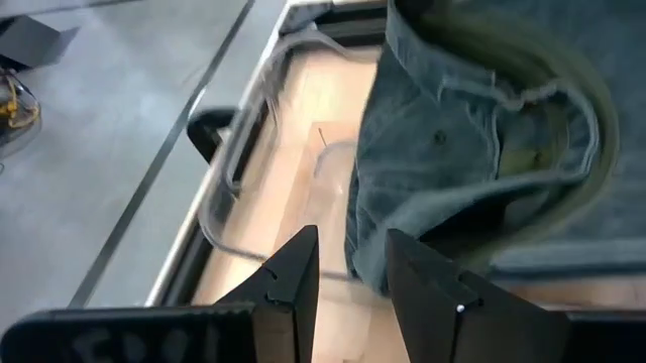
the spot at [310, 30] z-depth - 1.3 feet
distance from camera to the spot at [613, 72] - 0.5 feet
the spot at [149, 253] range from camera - 4.7 feet
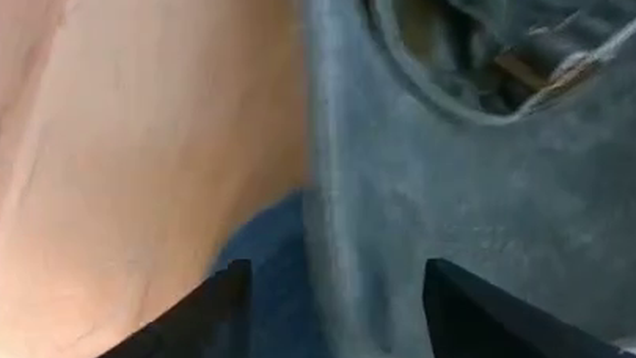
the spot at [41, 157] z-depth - 0.5 feet
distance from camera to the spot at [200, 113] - 0.5 feet
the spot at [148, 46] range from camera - 0.5 feet
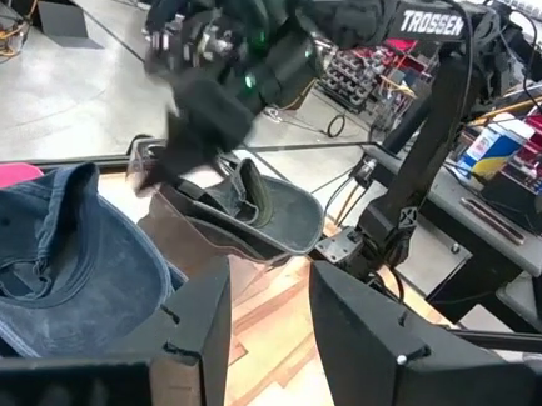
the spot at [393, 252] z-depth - 2.3 feet
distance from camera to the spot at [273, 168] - 10.6 feet
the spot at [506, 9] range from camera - 2.9 feet
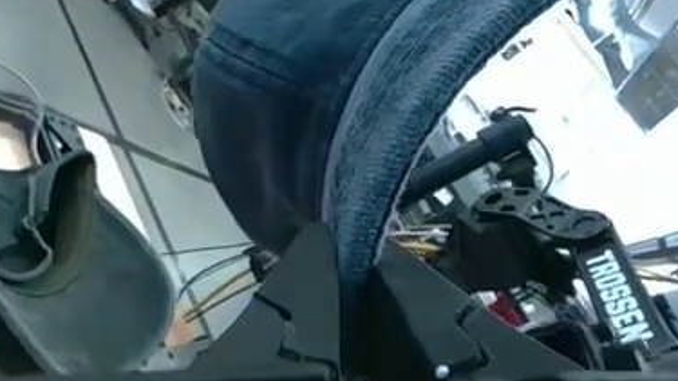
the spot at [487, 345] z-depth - 0.2 feet
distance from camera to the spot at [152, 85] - 12.6 feet
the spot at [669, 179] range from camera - 11.5 feet
